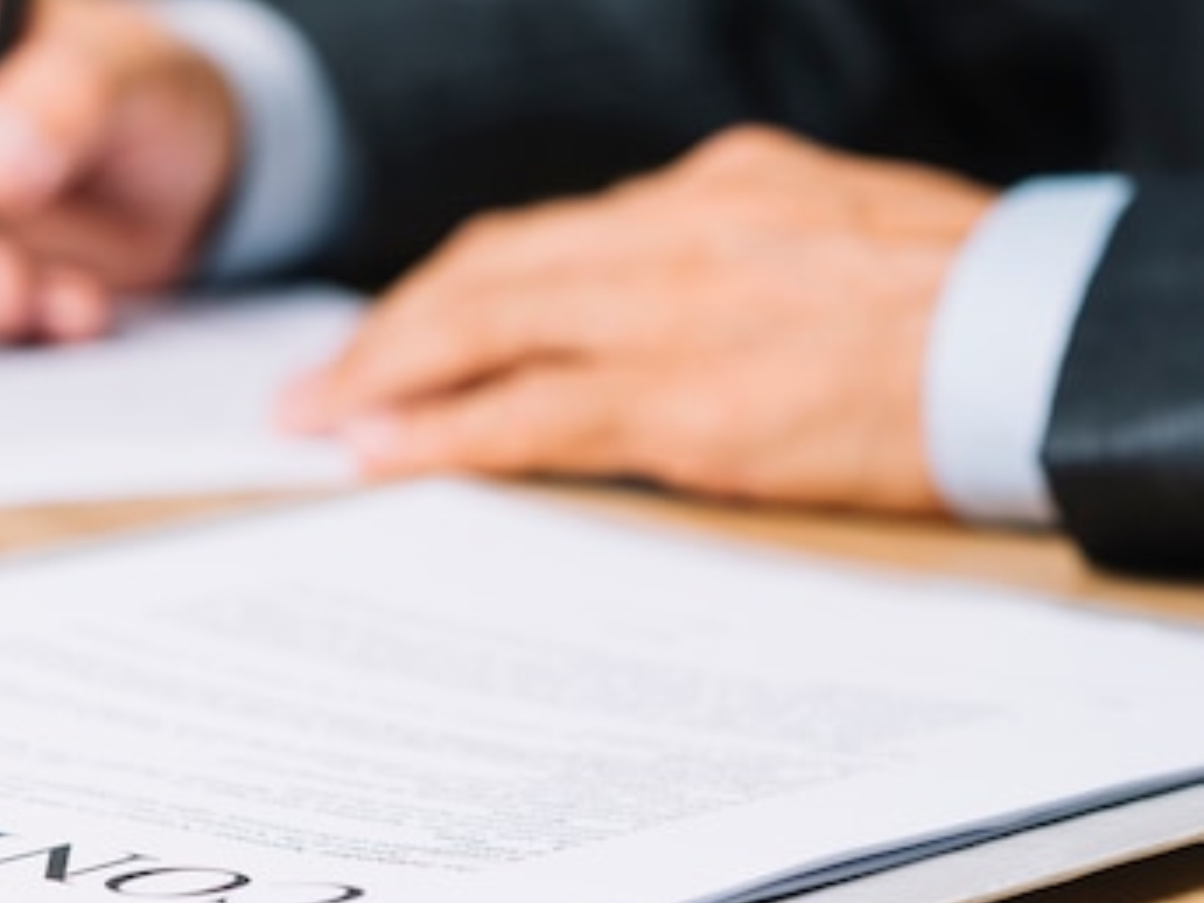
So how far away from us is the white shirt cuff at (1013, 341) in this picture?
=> 35.3 inches
